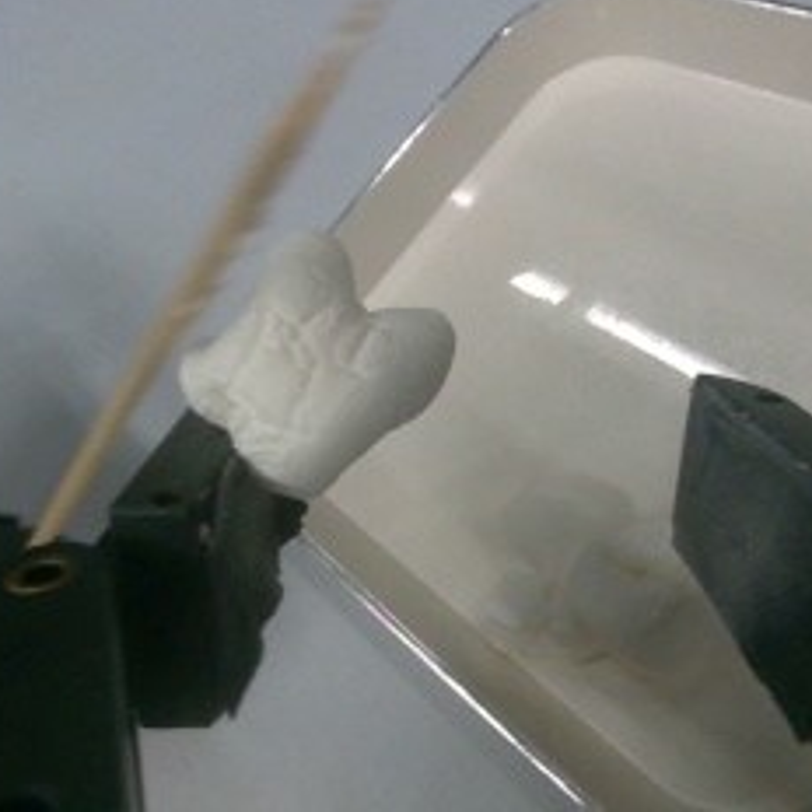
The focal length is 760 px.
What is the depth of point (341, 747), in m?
0.148
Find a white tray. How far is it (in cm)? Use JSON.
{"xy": [789, 197], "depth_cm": 16.1}
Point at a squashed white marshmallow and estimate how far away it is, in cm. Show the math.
Position in the image: (320, 372)
Edge pixels: (244, 456), (366, 311)
Apparent size = sqrt((366 - 244)**2 + (456 - 311)**2) = 189 px
True size ~ 2.1 cm
Distance = focal length * true size / apparent size = 760 * 2.1 / 189 = 8.4 cm
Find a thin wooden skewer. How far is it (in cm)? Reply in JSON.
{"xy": [299, 120], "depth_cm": 23.4}
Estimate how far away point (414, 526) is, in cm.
16.1
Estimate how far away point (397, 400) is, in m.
0.086
